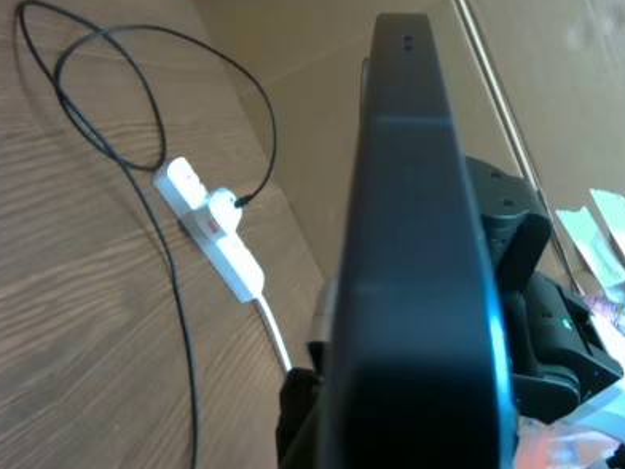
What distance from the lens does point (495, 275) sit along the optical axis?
0.253 meters

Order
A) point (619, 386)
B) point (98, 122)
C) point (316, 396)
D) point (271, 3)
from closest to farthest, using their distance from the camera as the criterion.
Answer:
point (316, 396) → point (619, 386) → point (98, 122) → point (271, 3)

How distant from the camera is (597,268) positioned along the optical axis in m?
0.914

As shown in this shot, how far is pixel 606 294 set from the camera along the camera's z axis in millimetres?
929

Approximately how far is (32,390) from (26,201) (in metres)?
0.156

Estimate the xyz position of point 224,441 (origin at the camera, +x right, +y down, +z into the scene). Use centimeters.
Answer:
(-9.2, 21.8, 56.5)

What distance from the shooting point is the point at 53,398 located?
0.406m

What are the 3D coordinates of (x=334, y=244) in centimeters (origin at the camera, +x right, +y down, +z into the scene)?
(4.5, 2.0, 101.9)

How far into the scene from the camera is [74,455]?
15.92 inches

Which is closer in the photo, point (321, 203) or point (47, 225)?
point (47, 225)

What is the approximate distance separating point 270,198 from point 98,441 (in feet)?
1.868

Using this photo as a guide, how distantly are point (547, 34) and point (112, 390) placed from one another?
32.56 inches

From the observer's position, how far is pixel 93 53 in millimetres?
619

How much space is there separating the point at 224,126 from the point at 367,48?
29.0cm

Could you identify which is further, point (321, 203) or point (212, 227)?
point (321, 203)

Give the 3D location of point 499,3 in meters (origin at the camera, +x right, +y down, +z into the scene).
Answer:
(0.317, -0.391, 0.838)

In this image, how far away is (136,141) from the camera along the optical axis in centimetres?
63.1

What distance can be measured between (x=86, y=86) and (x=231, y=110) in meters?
0.379

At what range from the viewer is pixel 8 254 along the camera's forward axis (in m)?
0.419

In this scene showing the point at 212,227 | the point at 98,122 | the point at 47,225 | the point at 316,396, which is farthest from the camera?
the point at 212,227

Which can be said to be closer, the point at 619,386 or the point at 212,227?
the point at 619,386

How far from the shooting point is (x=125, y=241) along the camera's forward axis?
0.544 m

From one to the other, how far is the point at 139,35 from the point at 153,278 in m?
0.372
